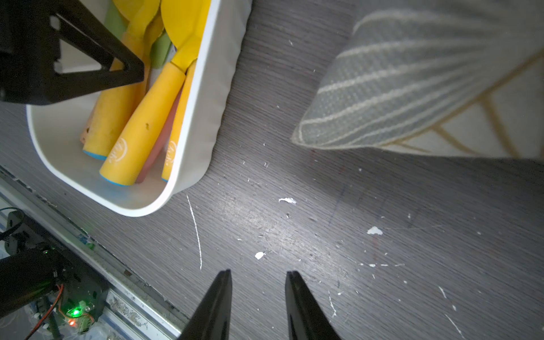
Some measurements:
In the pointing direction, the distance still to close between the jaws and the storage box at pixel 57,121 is 12.0 cm.
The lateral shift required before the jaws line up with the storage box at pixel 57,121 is 20.1 cm to the left.
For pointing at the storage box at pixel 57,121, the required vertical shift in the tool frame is up.
